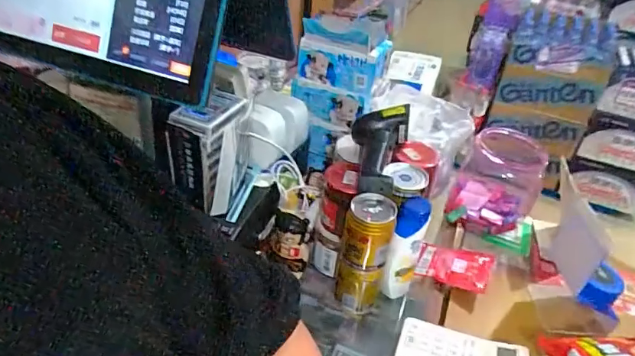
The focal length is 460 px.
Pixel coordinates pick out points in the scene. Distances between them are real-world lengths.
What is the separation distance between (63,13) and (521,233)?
0.784 meters

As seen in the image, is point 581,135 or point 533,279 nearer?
point 533,279

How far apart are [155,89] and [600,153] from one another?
7.512 feet

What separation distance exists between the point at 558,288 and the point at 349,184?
381 mm

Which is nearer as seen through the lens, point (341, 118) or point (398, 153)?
point (398, 153)

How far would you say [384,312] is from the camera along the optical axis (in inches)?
30.22

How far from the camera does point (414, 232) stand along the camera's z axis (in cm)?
60.4

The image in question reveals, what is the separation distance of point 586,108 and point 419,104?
1.647 metres

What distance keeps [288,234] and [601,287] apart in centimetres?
44.1

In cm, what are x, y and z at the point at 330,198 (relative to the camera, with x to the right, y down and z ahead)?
(1.9, 2.8, 64.1)

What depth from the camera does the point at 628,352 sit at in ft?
1.775

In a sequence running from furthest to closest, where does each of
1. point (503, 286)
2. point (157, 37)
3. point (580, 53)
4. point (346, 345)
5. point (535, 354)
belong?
point (580, 53) > point (346, 345) > point (503, 286) > point (535, 354) > point (157, 37)

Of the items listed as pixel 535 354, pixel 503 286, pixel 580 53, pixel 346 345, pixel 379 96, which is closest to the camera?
pixel 535 354

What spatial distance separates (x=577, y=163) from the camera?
7.371 feet

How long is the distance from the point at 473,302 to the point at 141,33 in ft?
1.859

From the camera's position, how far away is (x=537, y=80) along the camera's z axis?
2.202 meters

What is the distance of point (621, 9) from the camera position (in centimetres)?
215.1

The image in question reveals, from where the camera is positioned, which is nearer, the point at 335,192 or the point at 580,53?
the point at 335,192

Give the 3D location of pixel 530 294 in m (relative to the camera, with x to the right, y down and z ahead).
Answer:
(0.331, 0.181, 0.710)

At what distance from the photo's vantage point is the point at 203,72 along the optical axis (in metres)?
0.482

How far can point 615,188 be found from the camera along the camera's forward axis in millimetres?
2259

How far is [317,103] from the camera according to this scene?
802 millimetres

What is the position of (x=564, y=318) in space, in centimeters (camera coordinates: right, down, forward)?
(36.8, 20.9, 68.1)
